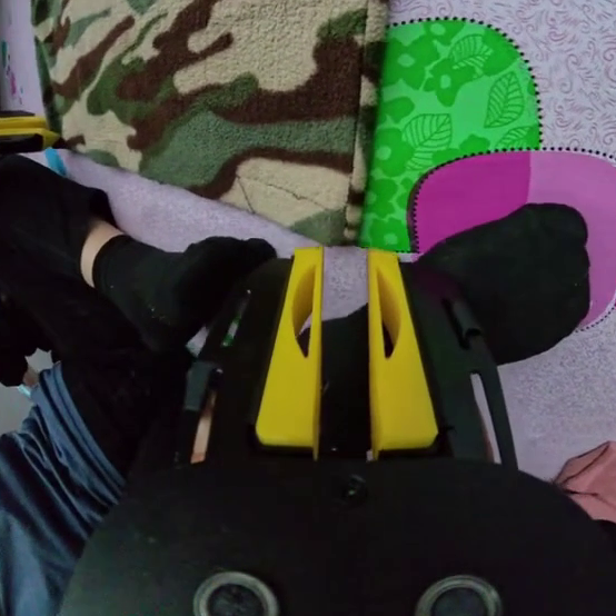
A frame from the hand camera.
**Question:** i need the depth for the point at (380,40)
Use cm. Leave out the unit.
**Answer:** 9.5

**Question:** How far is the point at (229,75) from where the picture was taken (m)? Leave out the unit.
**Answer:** 0.140

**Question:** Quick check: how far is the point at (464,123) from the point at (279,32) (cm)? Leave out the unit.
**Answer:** 10.2

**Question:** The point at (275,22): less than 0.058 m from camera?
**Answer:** No

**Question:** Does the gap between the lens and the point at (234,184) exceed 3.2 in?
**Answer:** Yes

